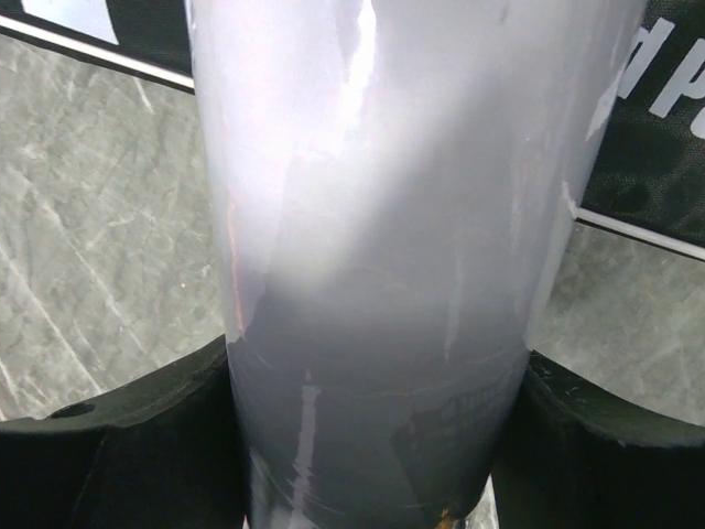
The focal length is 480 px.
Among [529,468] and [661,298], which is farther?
[661,298]

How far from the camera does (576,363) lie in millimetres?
162

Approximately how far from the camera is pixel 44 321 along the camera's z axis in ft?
0.73

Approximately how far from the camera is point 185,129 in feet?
0.54

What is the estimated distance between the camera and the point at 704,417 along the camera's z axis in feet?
0.52

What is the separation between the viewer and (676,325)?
0.15m

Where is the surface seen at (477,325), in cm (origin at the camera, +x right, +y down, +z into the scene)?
(2.0, 1.0, 7.5)

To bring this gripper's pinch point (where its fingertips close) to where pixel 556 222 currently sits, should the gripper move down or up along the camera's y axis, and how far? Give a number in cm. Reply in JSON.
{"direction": "up", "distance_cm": 2.6}

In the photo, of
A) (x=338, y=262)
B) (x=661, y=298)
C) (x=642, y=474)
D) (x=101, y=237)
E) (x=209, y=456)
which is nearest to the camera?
(x=642, y=474)

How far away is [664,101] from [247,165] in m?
0.11

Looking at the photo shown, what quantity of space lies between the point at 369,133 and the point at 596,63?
0.113ft

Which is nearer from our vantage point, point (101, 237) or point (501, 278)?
point (501, 278)

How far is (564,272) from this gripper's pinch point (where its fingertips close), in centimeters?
6.4

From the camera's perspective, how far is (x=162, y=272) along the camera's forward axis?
0.637 feet

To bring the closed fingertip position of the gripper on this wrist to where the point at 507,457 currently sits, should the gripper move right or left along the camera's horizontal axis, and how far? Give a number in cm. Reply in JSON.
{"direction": "right", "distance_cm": 2.6}

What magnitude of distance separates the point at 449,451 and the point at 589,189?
3.29 inches

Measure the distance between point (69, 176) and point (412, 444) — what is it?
167 mm

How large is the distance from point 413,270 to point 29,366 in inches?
9.46

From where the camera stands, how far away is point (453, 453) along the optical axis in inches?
3.51

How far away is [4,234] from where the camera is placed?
0.21 m

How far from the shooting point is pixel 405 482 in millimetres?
89

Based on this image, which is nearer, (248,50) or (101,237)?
(248,50)

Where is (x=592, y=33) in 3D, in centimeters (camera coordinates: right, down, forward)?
(3.2, -3.1, 6.1)

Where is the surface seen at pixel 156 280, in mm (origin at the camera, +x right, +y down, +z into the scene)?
(-77, 6, 196)

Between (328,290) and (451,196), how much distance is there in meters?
0.02

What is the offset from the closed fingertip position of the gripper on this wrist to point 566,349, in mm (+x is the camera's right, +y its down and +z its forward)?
(68, 12, 12)

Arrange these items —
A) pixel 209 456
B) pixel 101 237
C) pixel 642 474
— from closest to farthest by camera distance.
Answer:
pixel 642 474
pixel 209 456
pixel 101 237
